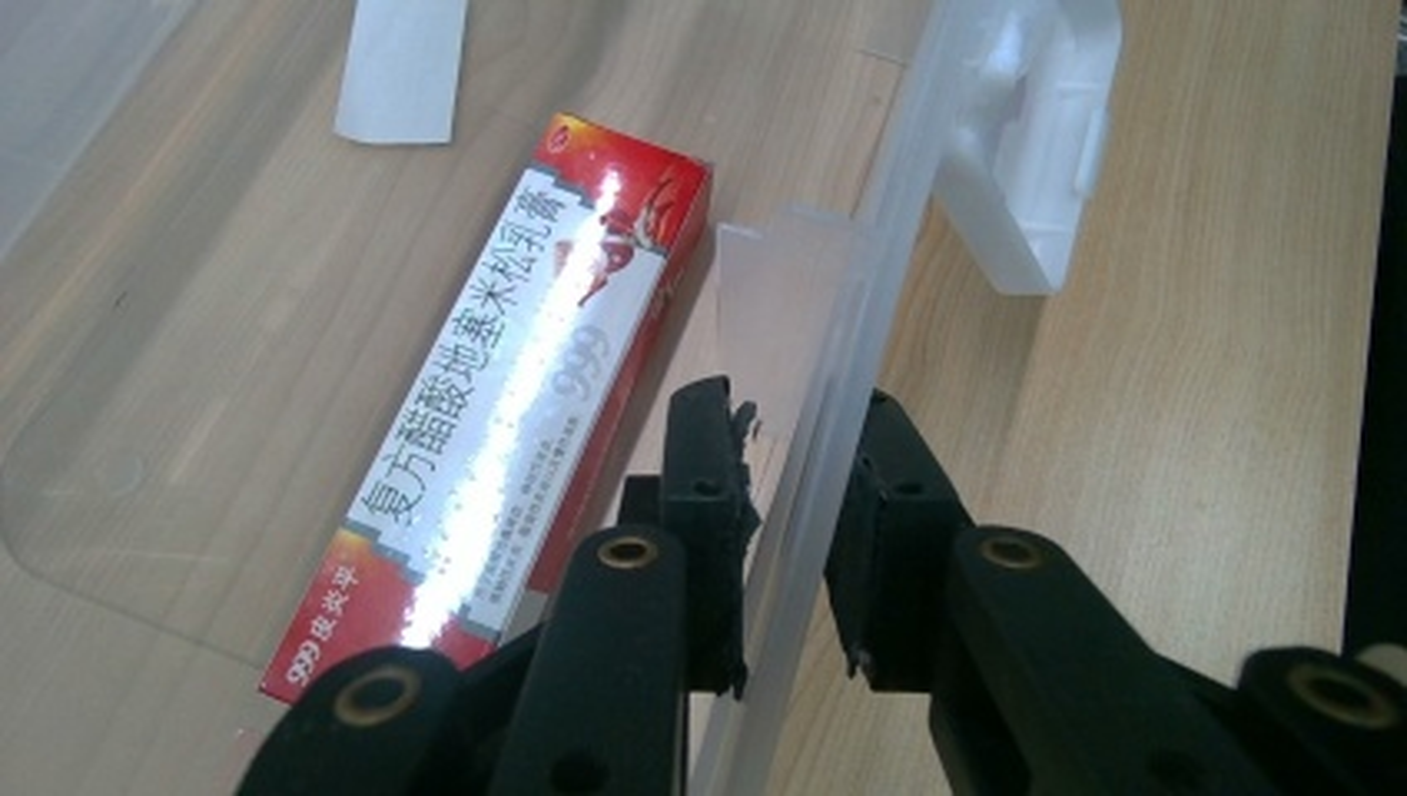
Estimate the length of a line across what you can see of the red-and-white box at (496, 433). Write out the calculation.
True size ≈ 4.5 cm
Edge pixels: (408, 389), (589, 480)
Apparent size = √((589 - 408)² + (480 - 389)²) = 203 px
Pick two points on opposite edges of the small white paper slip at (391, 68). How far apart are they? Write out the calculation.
True size ≈ 3.3 cm
Edge pixels: (348, 62), (456, 77)
Apparent size = √((456 - 348)² + (77 - 62)²) = 109 px
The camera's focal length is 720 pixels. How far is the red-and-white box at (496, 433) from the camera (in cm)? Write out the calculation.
Distance = focal length · true size / apparent size = 720 · 4.5 / 203 = 16.0 cm
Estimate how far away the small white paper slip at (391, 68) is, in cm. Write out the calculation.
Distance = focal length · true size / apparent size = 720 · 3.3 / 109 = 21.8 cm
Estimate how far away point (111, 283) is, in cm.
19.1
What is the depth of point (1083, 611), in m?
0.061
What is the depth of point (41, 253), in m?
0.193
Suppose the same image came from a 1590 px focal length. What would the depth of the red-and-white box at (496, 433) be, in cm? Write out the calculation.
Distance = focal length · true size / apparent size = 1590 · 4.5 / 203 = 35.2 cm
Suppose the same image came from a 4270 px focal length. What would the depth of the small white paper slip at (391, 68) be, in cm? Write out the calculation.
Distance = focal length · true size / apparent size = 4270 · 3.3 / 109 = 129.3 cm
